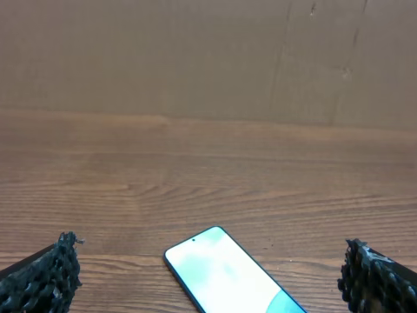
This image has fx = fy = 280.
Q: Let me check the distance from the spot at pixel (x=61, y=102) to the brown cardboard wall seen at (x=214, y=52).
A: roughly 34.0 cm
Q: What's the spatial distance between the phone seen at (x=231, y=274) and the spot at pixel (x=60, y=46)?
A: roughly 53.0 cm
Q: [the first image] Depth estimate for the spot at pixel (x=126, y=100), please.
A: roughly 60.5 cm
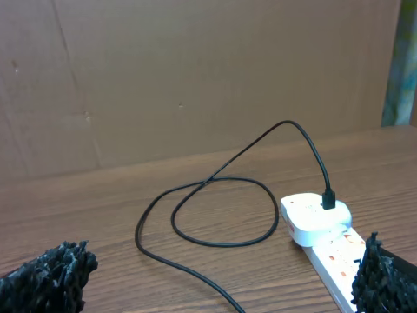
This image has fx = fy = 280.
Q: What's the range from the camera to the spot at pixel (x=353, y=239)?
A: roughly 31.1 cm
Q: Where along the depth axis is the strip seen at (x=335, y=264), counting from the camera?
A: roughly 28.3 cm
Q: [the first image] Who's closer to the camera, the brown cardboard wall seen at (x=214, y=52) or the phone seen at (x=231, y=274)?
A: the phone
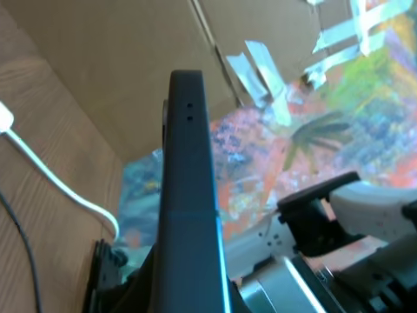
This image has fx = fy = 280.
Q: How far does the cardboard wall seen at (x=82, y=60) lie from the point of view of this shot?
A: roughly 77.0 cm
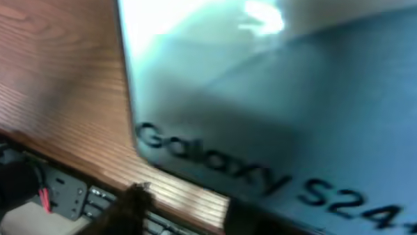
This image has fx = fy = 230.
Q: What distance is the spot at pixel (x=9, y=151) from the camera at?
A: roughly 34.6 cm
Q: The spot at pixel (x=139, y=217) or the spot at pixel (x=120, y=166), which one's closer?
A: the spot at pixel (x=139, y=217)
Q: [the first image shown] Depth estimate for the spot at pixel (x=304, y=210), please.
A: roughly 37.6 cm
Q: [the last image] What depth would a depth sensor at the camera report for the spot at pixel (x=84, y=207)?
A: roughly 34.9 cm
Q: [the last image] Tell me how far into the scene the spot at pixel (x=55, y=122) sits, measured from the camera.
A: roughly 35.8 cm
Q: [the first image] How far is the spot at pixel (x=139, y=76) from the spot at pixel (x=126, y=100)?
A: roughly 6.0 cm
